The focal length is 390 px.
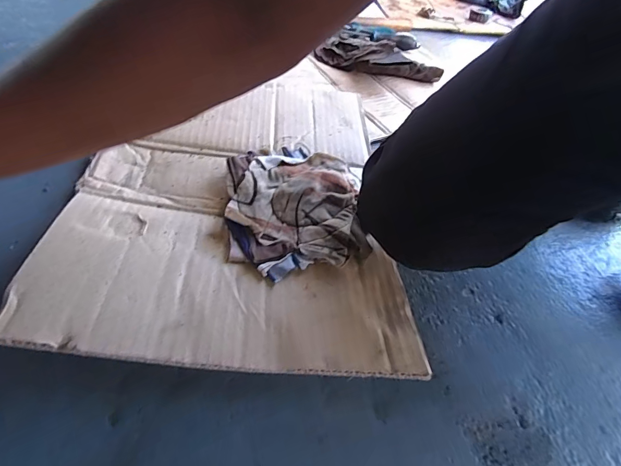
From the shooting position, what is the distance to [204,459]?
263mm

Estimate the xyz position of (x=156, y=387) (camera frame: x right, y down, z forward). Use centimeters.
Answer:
(-11.6, 11.5, 29.2)

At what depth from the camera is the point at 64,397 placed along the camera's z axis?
0.897 ft

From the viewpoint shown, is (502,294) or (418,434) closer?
(418,434)

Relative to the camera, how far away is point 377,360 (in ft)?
1.012

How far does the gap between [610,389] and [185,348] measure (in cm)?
36.8

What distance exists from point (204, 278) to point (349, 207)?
0.176 metres

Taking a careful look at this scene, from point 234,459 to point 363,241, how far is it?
23.2 centimetres

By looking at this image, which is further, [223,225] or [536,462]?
[223,225]

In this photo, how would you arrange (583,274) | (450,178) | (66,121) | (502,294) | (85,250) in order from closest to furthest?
(66,121) < (85,250) < (450,178) < (502,294) < (583,274)

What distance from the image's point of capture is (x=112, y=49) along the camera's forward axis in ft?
0.710

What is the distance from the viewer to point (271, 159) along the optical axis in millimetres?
442

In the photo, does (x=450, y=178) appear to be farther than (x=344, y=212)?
No

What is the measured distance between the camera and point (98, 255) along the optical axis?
322 mm

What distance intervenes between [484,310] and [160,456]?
12.20 inches

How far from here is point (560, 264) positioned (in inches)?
18.06

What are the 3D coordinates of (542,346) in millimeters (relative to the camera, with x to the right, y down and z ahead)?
(217, 105, 379)

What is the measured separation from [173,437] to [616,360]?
40.1cm

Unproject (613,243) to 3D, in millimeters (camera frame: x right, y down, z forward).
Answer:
(382, 11, 504)

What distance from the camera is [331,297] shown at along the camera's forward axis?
348 millimetres

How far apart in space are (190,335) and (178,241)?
0.330 ft

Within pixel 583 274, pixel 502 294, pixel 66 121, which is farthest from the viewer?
pixel 583 274

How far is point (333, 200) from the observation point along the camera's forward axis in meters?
0.419
